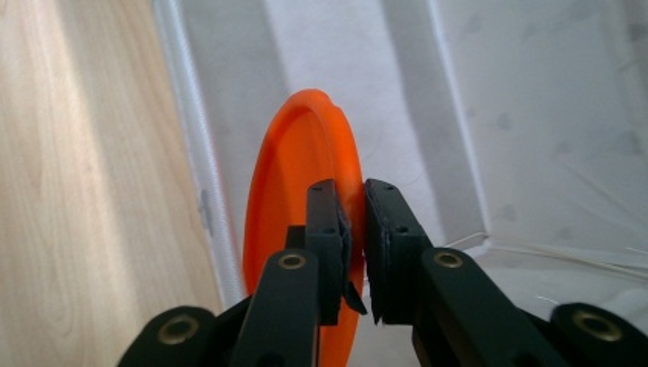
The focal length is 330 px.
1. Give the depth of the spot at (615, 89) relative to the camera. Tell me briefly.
From where the picture was taken, the spot at (615, 89) is about 23.3 cm away.
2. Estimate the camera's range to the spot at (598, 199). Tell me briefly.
The distance between the lens and the spot at (598, 199) is 25.6 cm.
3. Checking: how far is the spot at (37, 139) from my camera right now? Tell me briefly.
Relative to the camera, the spot at (37, 139) sits at a depth of 26.5 cm.
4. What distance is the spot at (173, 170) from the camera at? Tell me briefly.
The spot at (173, 170) is at a depth of 29.0 cm.
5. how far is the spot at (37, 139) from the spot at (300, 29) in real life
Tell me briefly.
The distance separating the spot at (300, 29) and the spot at (37, 139) is roughly 24.6 cm.
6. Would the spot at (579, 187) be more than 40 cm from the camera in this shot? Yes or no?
No
